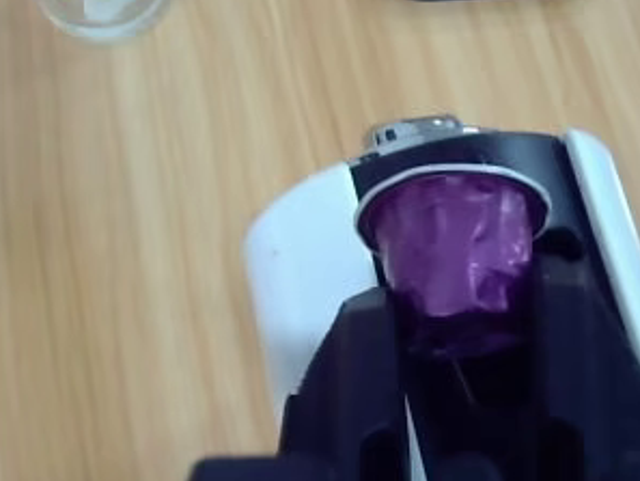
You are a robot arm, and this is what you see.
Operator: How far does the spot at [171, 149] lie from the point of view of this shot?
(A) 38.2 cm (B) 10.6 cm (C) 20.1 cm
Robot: (A) 38.2 cm
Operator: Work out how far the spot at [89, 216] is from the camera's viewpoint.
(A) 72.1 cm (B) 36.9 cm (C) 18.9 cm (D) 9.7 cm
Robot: (B) 36.9 cm
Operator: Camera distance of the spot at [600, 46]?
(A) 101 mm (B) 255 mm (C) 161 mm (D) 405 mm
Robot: (D) 405 mm
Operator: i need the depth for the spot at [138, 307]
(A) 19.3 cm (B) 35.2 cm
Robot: (B) 35.2 cm
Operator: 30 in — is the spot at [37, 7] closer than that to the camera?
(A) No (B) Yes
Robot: (B) Yes
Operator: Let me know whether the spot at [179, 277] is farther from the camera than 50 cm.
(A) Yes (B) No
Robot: (B) No
